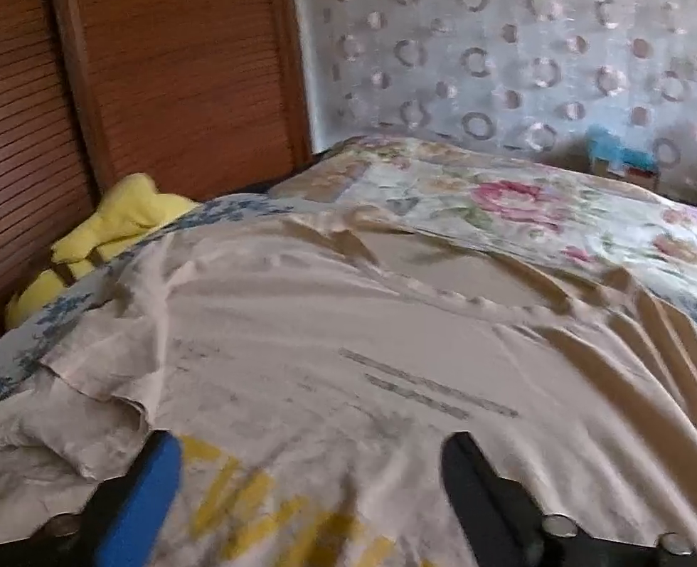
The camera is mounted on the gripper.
Query: Say whether the point at 220,562 is located less than 0.3 m from the camera that shot this.
Result: Yes
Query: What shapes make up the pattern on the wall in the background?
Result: Circles and rings
Query: Estimate the camera's range to the point at 543,60. A rough figure will do. Tell me briefly.
Result: Depth: 1.6 m.
Query: Relative to the camera, is the bed at 528,195 farther off than the point at 576,139?
Result: No
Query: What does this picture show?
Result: A beige T-shirt with dark and yellow markings is spread out on a bed with floral bedding, with gripper fingers in the foreground and brown slatted doors and a patterned wall behind.
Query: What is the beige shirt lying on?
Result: A bed
